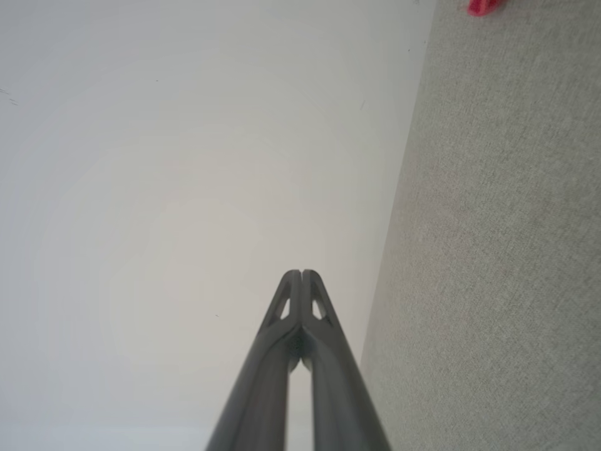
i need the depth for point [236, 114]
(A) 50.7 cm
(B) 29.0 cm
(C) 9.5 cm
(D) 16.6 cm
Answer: A
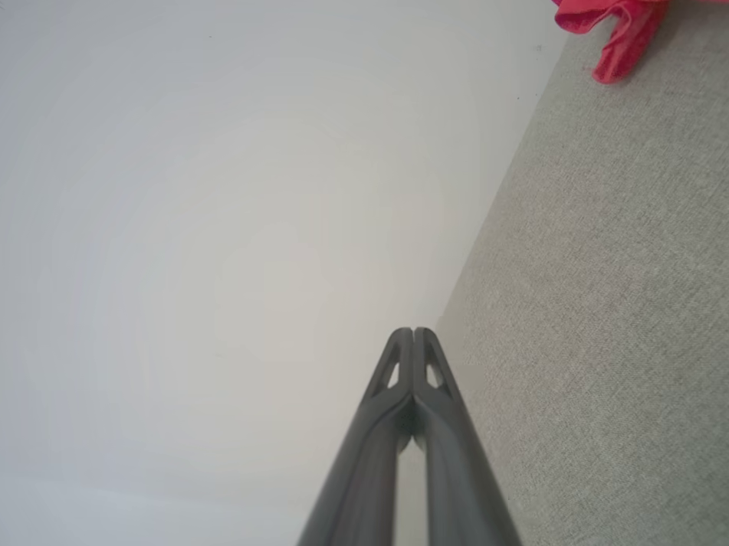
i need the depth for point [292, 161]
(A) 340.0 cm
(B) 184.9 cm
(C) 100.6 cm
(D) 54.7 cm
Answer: D
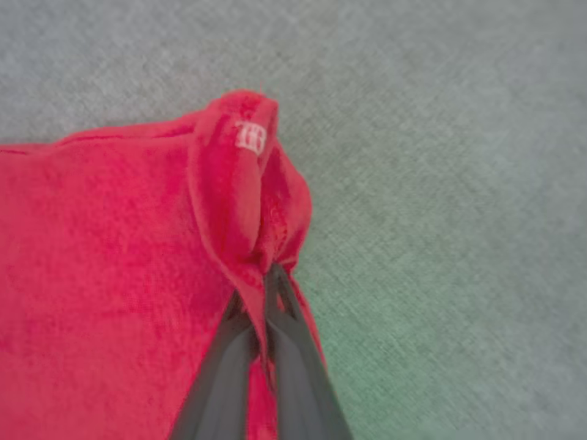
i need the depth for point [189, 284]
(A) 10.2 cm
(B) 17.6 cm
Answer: A
